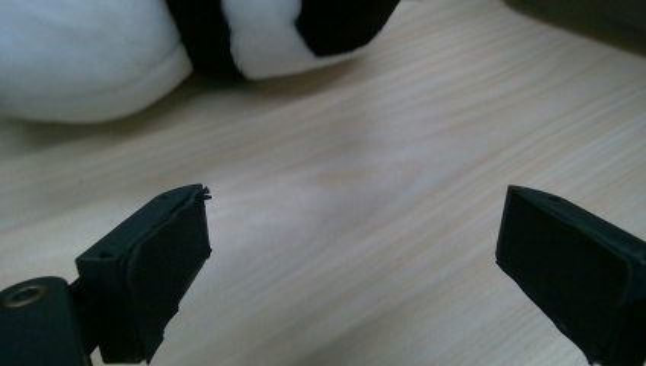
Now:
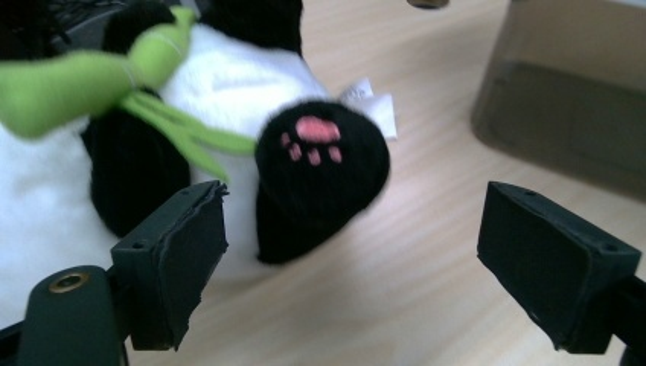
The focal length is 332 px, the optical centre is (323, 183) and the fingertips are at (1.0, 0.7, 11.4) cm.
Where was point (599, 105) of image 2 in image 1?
out of view
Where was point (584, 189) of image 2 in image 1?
[614, 53]
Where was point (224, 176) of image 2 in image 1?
out of view
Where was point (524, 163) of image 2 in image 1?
[556, 28]
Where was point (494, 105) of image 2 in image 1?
out of view
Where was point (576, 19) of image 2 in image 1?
out of view
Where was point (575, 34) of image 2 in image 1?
out of view
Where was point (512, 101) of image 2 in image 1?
out of view
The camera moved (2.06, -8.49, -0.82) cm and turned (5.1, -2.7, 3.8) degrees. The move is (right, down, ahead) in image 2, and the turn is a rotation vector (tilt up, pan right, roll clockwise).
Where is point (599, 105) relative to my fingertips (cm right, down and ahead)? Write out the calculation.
In image 1: out of view, so can't triangulate
Depth by eye ≈ 18.4 cm
Right of the camera ≈ 15.5 cm
Down from the camera ≈ -4.3 cm
From the fingertips = (right, down, depth) − fingertips = (15.5, -4.3, 18.4) − (1.0, 0.7, 11.4) = (14.5, -5.0, 7.0) cm
Between the fingers? no
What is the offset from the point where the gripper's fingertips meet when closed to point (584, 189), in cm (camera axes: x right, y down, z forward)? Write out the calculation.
In image 1: (614, 53)
Lens distortion: small
Corrected for the turn = (614, 53) rotated by (-5.1, 2.7, -3.8) degrees = (624, 62)
Disparity in y = 62 − 189 = -127 px
Pixels from centre = 62 − 183 = -121 px
Depth = (focal length × move down − pixels from centre × move ahead) / disparity = (332 × (-8.49) − (-121) × (-0.82)) / (-127) = (-2818.68 − 99.22) / (-127) = -2917.9 / (-127) = 23.0 cm
Right of the camera ≈ 18.3 cm
Down from the camera ≈ 0.5 cm
From the fingertips = (right, down, depth) − fingertips = (18.3, 0.5, 23.0) − (1.0, 0.7, 11.4) = (17.3, -0.2, 11.6) cm
Between the fingers? no
